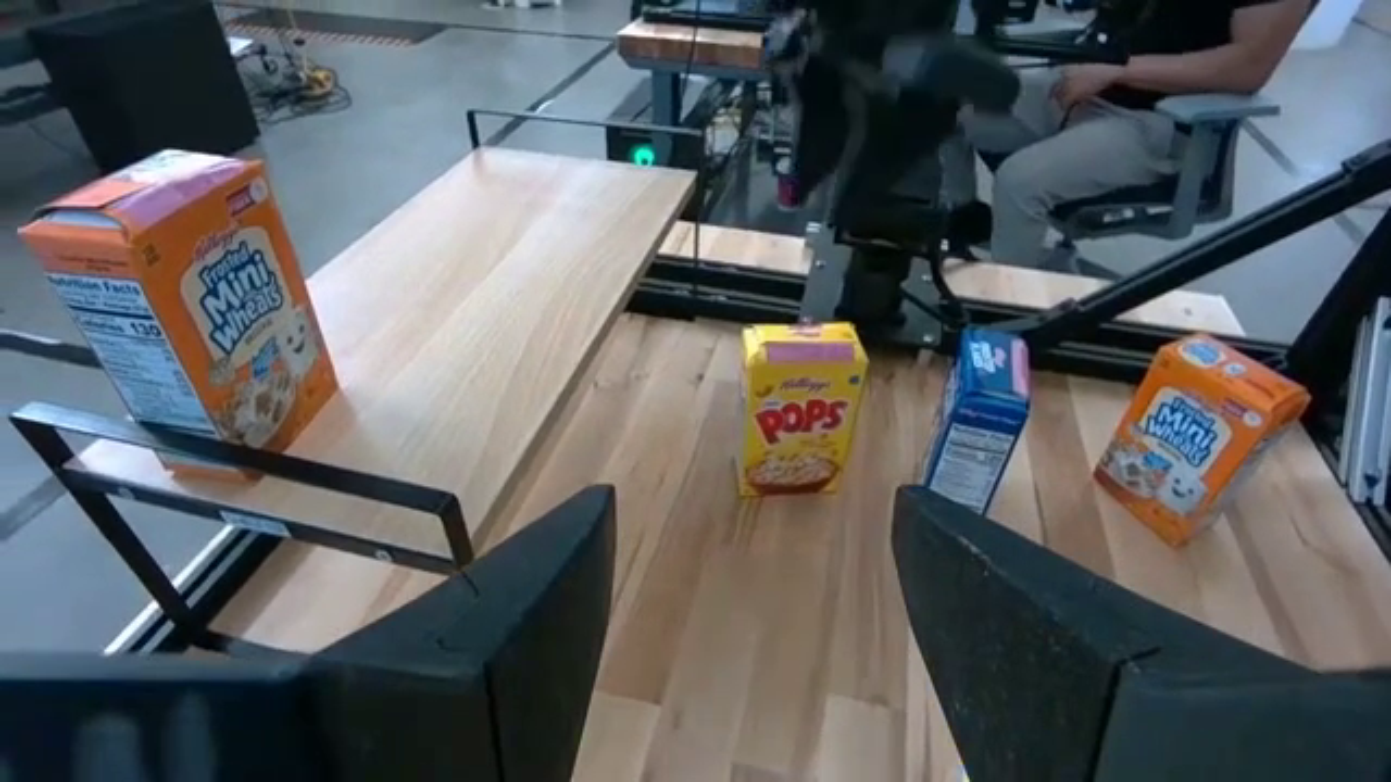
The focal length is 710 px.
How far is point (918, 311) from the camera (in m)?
0.65
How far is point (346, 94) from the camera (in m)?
3.74
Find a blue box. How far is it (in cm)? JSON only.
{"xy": [983, 413], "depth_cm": 41.1}
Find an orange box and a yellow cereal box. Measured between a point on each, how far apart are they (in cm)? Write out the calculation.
Orange box: pixel (1213, 405), depth ≈ 43.0 cm
Yellow cereal box: pixel (805, 359), depth ≈ 43.1 cm
Offset across the image ≈ 25.5 cm
Depth offset = 43.1 - 43.0 = 0.1 cm
Distance = √(offset across the image² + depth offset²) = √(25.5² + 0.1²) = 25.5 cm
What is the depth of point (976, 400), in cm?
40.9
